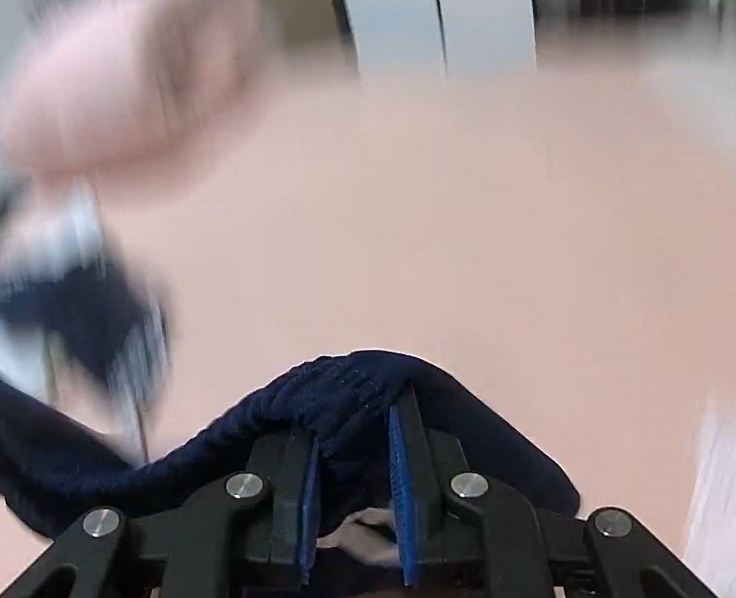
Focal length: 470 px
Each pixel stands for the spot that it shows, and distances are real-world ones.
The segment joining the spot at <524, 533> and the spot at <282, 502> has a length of 0.042 meters.
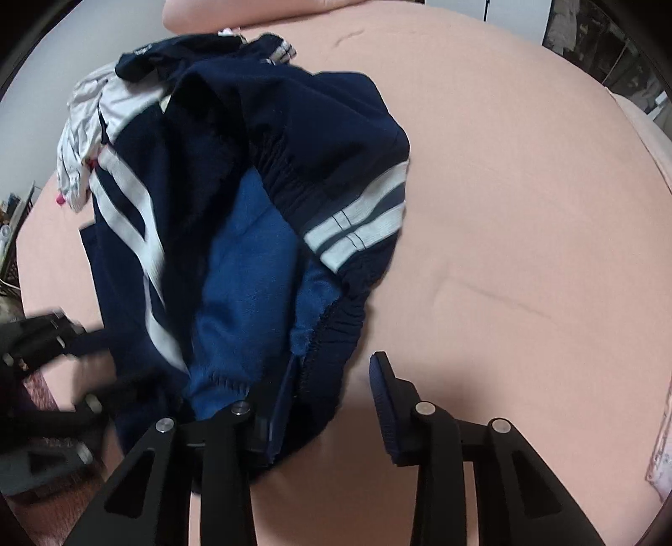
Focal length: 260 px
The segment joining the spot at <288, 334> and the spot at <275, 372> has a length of 0.034 meters.
